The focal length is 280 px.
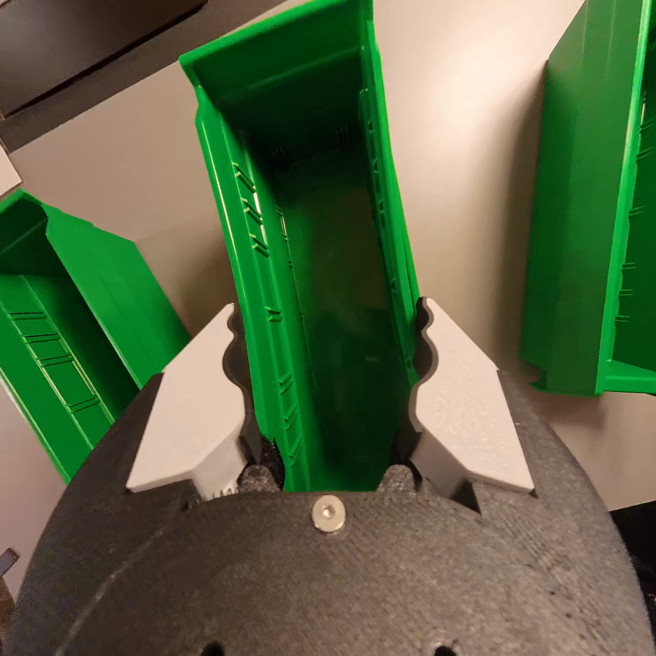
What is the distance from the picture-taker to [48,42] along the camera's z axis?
0.282 m

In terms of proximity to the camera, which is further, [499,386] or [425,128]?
[425,128]

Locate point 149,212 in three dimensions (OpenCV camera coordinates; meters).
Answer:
(-0.189, -0.122, 0.291)

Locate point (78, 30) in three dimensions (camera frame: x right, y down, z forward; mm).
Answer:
(-253, -300, 278)

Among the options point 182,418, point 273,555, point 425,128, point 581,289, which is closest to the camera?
point 273,555

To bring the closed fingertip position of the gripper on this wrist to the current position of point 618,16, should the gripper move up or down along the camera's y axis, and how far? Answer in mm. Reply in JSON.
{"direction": "up", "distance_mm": 166}

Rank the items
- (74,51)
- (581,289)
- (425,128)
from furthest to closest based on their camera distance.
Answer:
(74,51) → (425,128) → (581,289)

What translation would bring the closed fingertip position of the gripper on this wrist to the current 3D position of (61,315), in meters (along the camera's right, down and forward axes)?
(-0.260, 0.004, 0.115)

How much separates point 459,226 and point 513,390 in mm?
225

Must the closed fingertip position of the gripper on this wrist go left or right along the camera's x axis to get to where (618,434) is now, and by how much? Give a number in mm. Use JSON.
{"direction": "right", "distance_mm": 278}

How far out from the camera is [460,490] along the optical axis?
2.42 inches

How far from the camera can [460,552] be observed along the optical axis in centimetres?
4.5

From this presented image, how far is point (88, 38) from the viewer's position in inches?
10.94

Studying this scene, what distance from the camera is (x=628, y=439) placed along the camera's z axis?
0.862ft

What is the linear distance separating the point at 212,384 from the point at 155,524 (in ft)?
0.121

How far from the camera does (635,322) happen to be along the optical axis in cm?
23.4

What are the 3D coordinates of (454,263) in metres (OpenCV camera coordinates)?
(0.121, -0.062, 0.264)

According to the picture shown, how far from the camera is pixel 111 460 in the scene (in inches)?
2.48

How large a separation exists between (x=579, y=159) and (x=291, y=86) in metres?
0.198

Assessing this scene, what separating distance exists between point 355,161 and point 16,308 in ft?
1.029

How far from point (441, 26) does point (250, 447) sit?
366 millimetres

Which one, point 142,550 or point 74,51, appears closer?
point 142,550

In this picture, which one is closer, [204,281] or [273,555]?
[273,555]

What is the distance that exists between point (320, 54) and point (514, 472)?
199 mm

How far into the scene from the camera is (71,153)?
11.52 inches

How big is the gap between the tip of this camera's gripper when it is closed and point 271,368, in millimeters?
52

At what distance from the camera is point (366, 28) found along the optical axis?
13.6 centimetres
